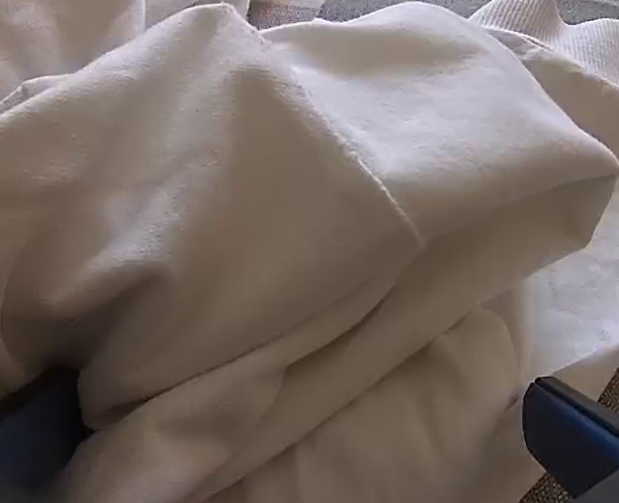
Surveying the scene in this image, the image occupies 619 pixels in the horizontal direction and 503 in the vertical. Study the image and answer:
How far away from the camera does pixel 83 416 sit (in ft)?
0.368

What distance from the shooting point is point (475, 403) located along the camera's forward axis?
0.142 metres

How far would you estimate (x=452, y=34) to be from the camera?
147mm

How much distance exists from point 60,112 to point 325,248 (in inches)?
1.84

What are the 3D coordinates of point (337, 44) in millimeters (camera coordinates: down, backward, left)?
(-44, -141, -6)

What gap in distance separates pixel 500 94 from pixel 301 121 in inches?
2.04

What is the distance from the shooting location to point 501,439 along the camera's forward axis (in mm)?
144

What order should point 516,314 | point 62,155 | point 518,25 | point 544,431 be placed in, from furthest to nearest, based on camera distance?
1. point 518,25
2. point 516,314
3. point 544,431
4. point 62,155

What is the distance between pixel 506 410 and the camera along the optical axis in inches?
5.68

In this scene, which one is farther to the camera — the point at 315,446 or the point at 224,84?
the point at 315,446

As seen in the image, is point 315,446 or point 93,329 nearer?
point 93,329

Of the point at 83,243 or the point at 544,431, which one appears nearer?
the point at 83,243

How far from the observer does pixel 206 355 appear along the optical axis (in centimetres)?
10.8

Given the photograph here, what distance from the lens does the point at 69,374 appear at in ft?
0.352

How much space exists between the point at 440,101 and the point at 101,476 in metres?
0.095

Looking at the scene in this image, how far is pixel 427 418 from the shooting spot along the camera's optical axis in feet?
0.465

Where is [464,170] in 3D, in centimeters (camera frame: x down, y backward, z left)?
(-1.5, -12.1, -2.8)

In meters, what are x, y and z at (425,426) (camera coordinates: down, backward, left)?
(0.038, -0.141, -0.025)

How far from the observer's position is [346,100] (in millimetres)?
131

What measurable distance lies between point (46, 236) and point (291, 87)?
4.7 centimetres

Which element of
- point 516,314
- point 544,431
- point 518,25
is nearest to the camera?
point 544,431

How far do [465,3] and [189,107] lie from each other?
0.659 ft

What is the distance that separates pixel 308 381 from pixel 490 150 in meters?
0.055
